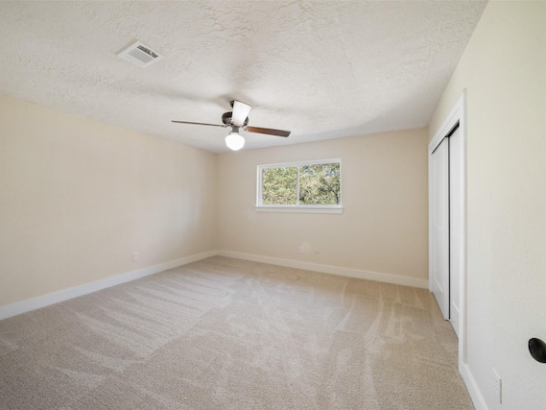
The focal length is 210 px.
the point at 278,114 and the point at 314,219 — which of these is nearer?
the point at 278,114

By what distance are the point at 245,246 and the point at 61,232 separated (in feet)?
9.28

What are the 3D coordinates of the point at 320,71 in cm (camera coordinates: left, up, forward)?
(-42, 116, 181)

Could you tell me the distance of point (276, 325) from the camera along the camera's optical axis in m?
2.15

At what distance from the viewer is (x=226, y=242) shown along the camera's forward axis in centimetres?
487

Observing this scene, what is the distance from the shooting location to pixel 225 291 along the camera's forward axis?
297 centimetres

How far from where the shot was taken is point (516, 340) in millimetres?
912

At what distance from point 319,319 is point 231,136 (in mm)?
2219

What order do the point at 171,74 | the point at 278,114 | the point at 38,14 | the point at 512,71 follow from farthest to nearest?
the point at 278,114, the point at 171,74, the point at 38,14, the point at 512,71

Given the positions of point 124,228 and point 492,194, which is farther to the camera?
point 124,228

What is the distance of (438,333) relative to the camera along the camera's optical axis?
6.40 ft

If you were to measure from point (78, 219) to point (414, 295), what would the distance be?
15.3 ft

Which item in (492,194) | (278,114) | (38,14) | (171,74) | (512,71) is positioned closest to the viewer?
(512,71)

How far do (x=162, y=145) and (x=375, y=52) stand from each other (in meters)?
3.62

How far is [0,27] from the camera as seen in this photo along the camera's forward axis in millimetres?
1465

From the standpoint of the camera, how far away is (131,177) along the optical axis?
3.49 meters

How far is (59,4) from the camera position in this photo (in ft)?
4.22

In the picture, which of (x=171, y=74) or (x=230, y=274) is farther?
(x=230, y=274)

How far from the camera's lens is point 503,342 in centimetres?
101

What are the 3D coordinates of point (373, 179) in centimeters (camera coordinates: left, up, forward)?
(-166, 42, 336)

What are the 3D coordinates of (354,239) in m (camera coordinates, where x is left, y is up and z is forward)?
(-1.40, -0.59, 3.51)

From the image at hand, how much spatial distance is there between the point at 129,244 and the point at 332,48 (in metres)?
3.79

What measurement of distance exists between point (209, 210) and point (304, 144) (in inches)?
102
